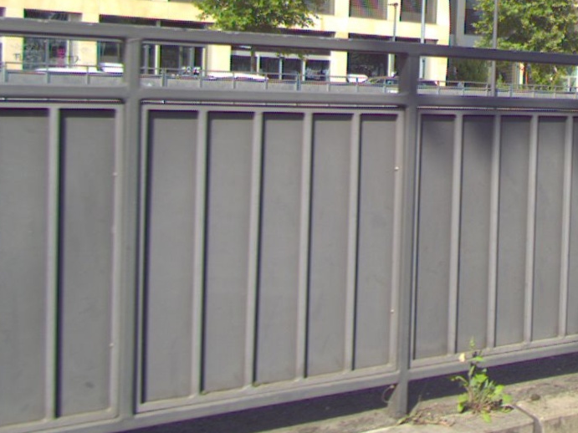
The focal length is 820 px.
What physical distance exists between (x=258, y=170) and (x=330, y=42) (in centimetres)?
3657

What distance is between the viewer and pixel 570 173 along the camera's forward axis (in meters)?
2.37

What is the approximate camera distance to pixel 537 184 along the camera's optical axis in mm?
2325

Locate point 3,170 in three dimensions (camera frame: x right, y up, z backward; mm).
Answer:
(-3542, 598, -11237)

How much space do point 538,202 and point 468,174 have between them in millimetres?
291

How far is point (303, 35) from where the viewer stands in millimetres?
37505

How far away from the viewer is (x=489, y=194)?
222 cm

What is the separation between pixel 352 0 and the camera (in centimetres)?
3803

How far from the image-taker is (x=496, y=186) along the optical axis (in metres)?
2.25

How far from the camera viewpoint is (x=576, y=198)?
2390mm

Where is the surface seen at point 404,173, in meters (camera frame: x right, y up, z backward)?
(0.30, 0.11, -2.14)

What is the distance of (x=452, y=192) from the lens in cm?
224

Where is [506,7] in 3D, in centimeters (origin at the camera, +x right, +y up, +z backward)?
(895, 825, -3257)

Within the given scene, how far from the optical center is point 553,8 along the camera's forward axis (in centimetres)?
3282
